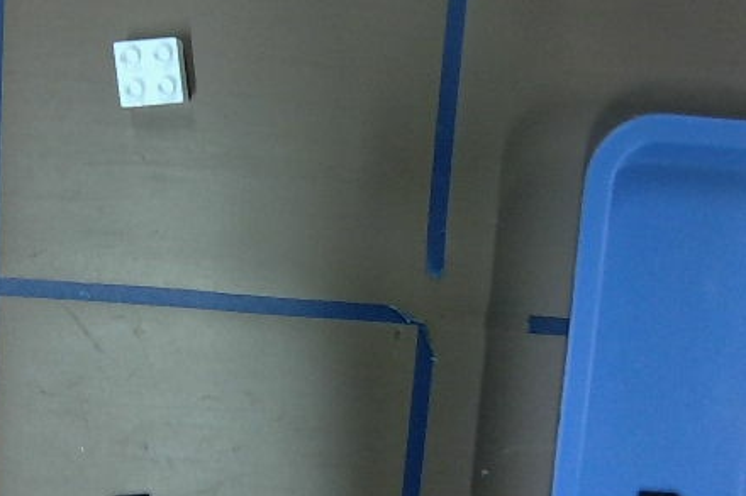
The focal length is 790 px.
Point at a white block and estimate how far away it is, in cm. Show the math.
Pixel: (150, 65)
Edges: (118, 75), (184, 68)
Apparent span = √((184 − 118)² + (75 − 68)²) = 66 px
Actual span ≈ 3.6 cm
Depth = focal length × actual span ÷ apparent span = 790 × 3.6 ÷ 66 = 43.1 cm
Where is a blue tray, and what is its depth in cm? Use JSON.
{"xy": [718, 386], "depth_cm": 44.4}
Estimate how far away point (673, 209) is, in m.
0.43
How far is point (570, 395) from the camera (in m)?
0.41
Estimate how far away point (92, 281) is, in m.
0.43
